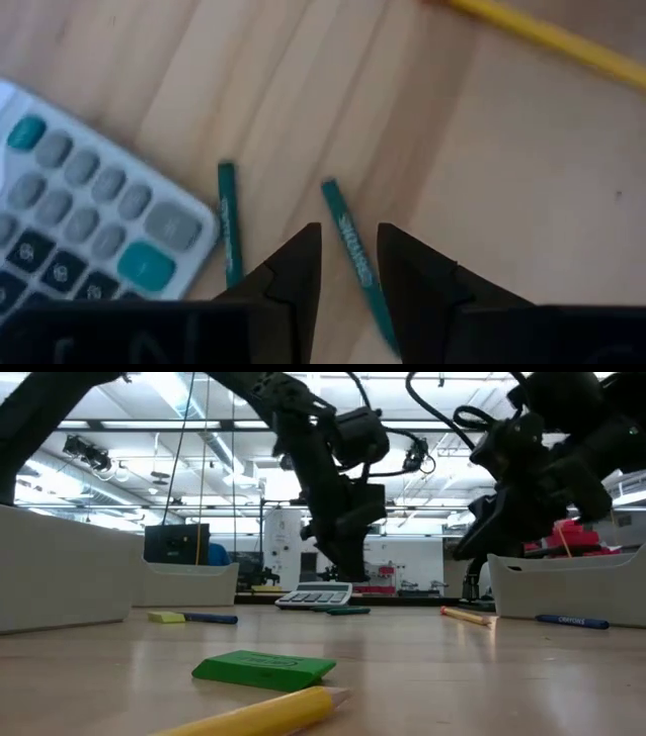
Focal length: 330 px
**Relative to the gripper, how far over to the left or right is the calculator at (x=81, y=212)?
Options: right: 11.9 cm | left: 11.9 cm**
left: 11.9 cm

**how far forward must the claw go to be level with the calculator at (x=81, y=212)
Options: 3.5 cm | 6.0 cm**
3.5 cm

